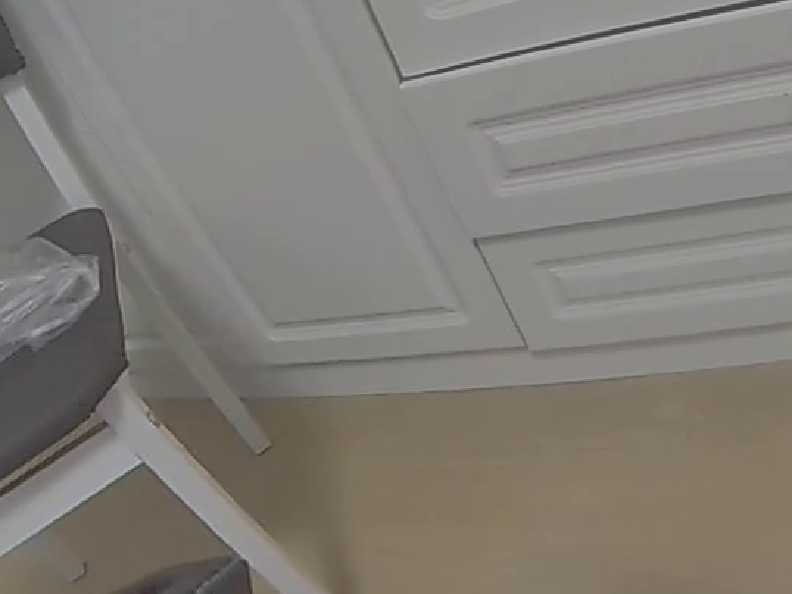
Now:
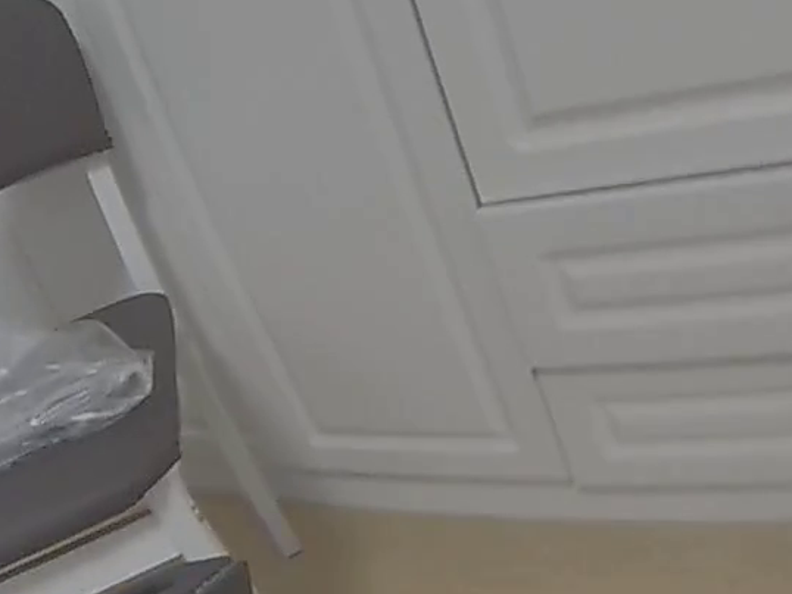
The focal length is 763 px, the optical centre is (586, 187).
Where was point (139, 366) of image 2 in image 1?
[83, 271]
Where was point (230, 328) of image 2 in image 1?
[171, 234]
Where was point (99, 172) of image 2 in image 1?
[16, 94]
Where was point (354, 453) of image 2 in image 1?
[310, 344]
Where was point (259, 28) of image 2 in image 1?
out of view
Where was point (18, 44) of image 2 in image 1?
out of view
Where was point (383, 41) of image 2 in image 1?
out of view
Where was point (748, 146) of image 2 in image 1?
out of view
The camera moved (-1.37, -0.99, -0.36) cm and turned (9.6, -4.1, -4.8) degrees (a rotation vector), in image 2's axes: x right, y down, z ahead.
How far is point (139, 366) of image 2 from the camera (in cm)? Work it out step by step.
Match in image 1: (83, 271)
Lens distortion: too large to triangulate
Depth by eye ≈ 53.2 cm
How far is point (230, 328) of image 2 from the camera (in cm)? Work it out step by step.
Match in image 1: (171, 234)
Lens distortion: too large to triangulate
Depth by eye ≈ 87.7 cm
